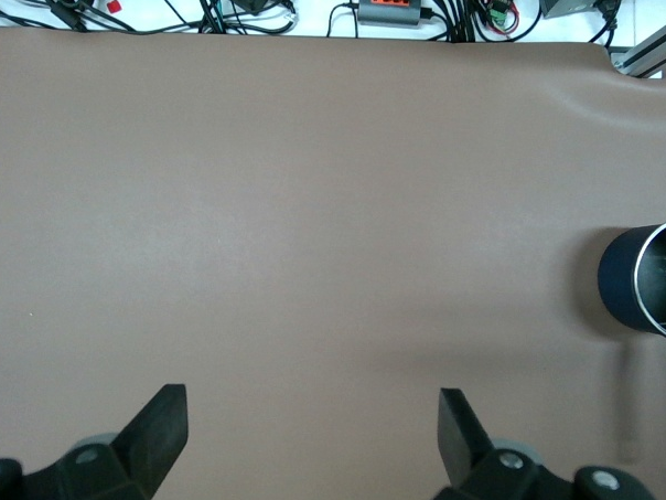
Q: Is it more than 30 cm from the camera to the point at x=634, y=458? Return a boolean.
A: True
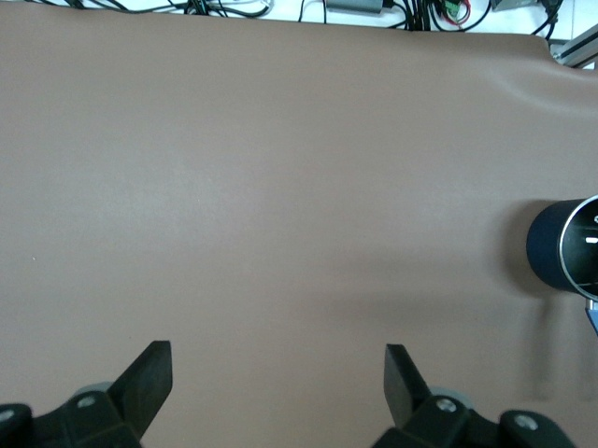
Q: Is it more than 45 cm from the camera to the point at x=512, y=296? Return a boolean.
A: True
